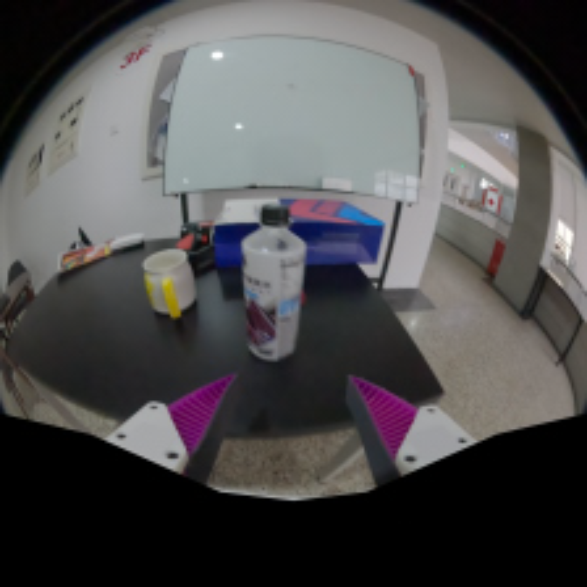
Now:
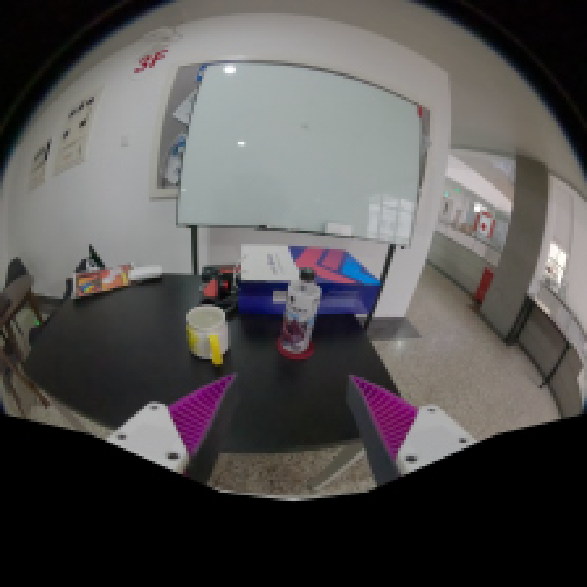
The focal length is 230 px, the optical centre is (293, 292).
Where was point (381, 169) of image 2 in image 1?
[377, 123]
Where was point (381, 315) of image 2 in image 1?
[392, 286]
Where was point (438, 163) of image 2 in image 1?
[439, 126]
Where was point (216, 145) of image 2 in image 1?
[200, 113]
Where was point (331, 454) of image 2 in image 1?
[342, 439]
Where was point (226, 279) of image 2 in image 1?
[205, 232]
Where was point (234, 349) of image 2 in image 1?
[203, 302]
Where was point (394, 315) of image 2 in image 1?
[406, 286]
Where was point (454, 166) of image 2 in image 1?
[456, 139]
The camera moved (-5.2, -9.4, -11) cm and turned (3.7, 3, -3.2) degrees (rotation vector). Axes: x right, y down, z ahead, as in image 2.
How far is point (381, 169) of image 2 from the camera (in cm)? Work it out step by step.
Same point in image 1: (377, 123)
Lens distortion: too large to triangulate
Depth by eye: about 97.0 cm
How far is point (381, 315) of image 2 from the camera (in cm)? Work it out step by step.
Same point in image 1: (392, 286)
Lens distortion: too large to triangulate
Depth by eye: about 200.5 cm
